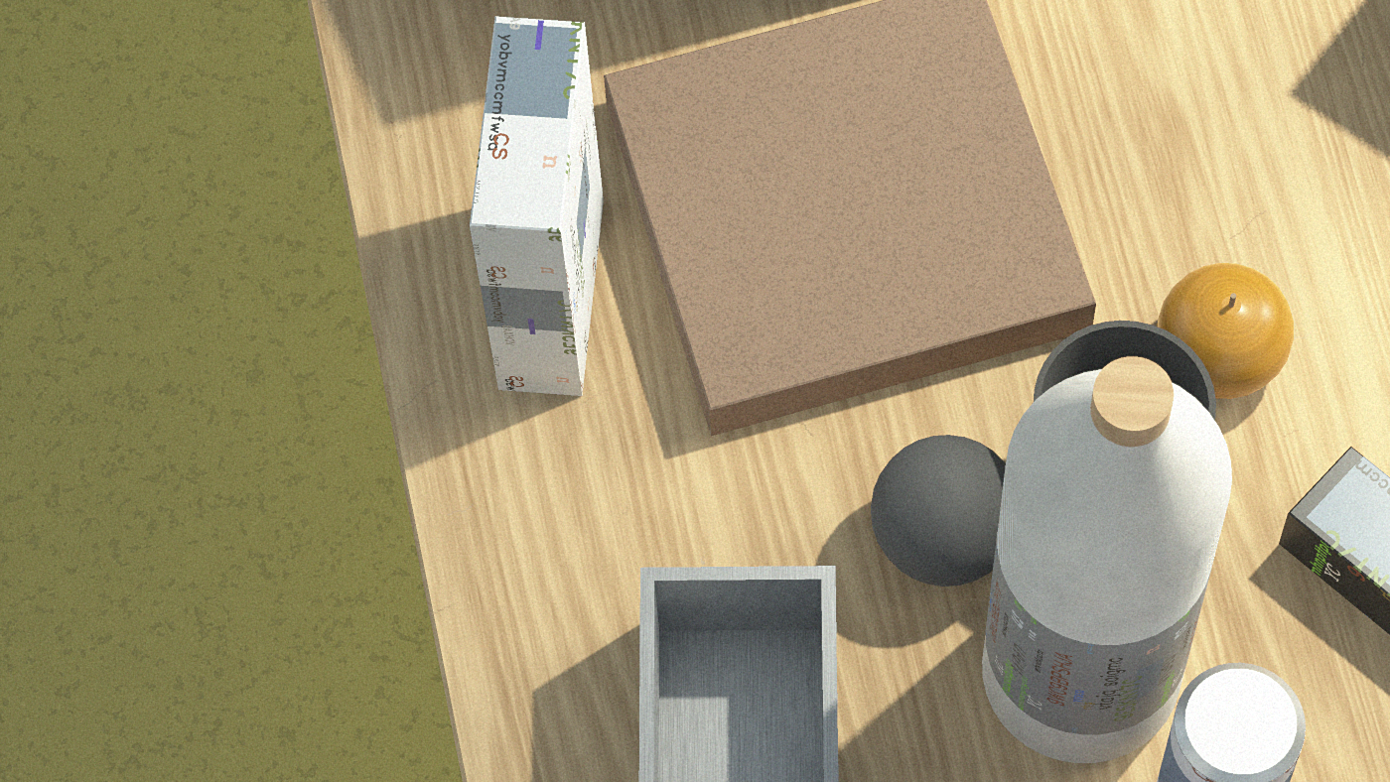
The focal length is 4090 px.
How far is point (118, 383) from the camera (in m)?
2.79
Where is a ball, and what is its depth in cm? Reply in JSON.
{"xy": [939, 509], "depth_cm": 176.9}
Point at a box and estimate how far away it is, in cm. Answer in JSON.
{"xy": [537, 204], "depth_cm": 170.6}
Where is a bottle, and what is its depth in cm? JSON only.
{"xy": [1102, 560], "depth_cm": 157.1}
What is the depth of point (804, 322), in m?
1.84
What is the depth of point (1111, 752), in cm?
178.0
